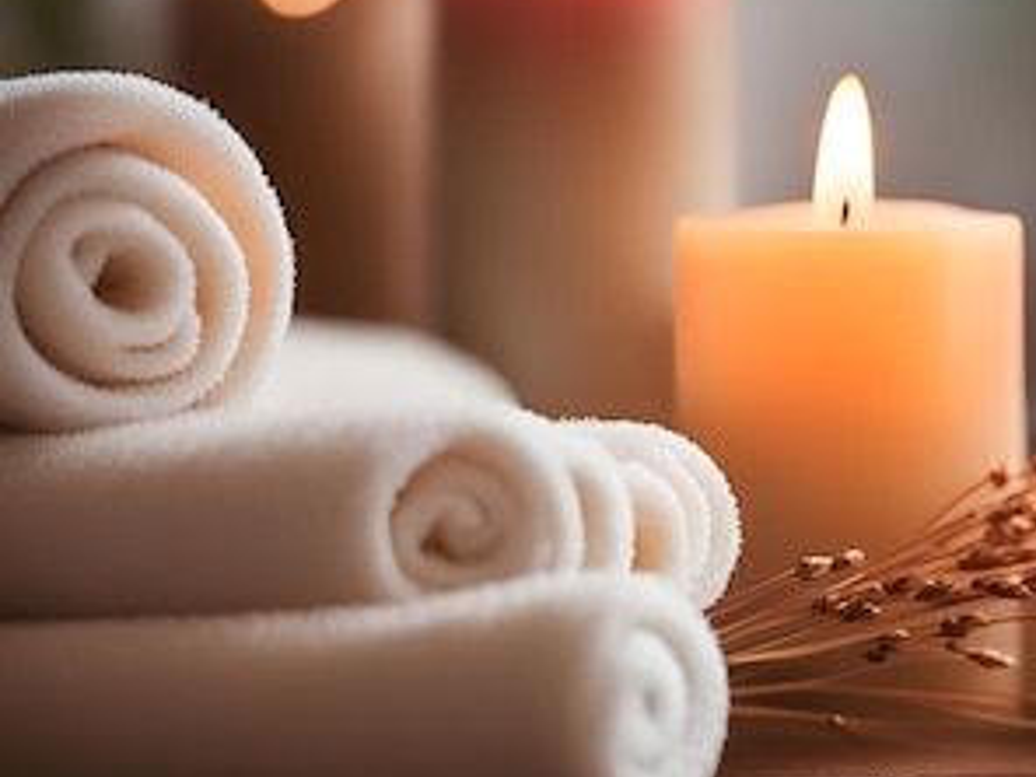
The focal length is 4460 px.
**Question:** ok so the candle @ [579, 113] and the rolled white towel @ [673, 505], which one is further away from the camera in this shot
Use a full sentence.
**Answer:** In terms of distance to the camera, between the candle @ [579, 113] and the rolled white towel @ [673, 505] the larger belongs to the candle.

